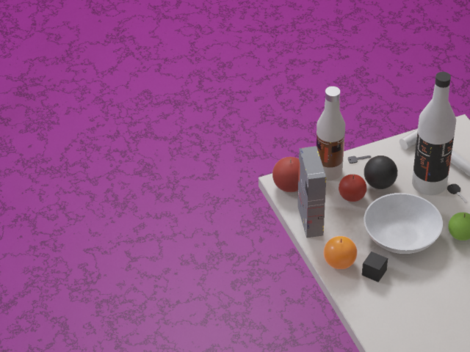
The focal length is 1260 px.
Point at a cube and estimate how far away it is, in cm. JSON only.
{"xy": [374, 266], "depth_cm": 251.0}
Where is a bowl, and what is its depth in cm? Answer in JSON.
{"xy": [403, 223], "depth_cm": 263.8}
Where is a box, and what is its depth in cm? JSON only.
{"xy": [311, 191], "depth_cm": 252.3}
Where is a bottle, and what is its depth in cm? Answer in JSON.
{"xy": [331, 135], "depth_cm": 264.3}
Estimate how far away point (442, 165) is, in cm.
264.2
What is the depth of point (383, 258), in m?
2.52
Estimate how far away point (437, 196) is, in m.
2.70
